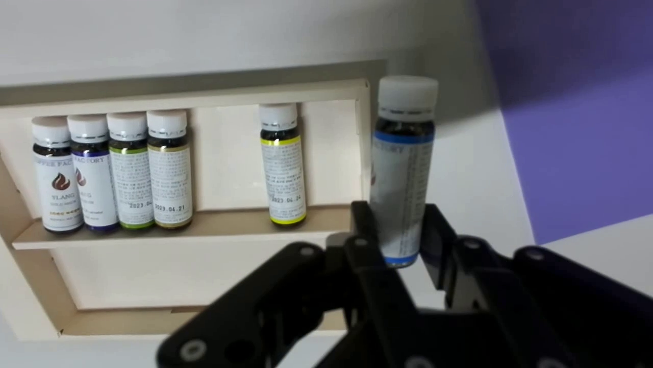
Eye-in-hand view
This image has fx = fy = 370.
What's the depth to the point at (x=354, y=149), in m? 0.235 meters.
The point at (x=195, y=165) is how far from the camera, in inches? 9.7 inches.
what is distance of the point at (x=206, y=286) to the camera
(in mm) 294 millimeters.
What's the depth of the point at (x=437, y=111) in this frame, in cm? 22.6 centimeters.
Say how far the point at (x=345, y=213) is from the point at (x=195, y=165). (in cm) 10.4 centimeters.
